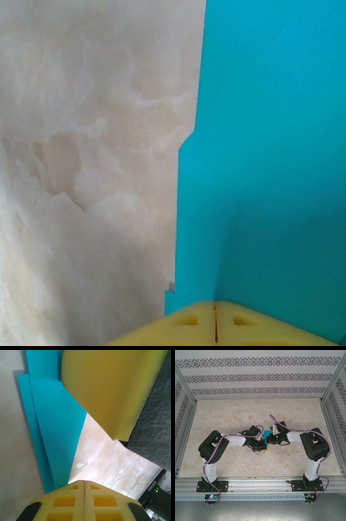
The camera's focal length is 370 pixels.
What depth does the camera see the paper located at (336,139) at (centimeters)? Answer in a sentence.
The z-distance from the camera to the paper located at (336,139) is 6.2cm.
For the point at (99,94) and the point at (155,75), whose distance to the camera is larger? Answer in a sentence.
Comparing the point at (155,75) and the point at (99,94), the more distant object is the point at (99,94).
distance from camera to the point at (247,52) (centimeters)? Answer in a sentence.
The camera's distance to the point at (247,52) comes out to 7.4cm.
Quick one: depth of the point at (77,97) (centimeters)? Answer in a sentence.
As far as I can tell, the point at (77,97) is 13.2cm from the camera.
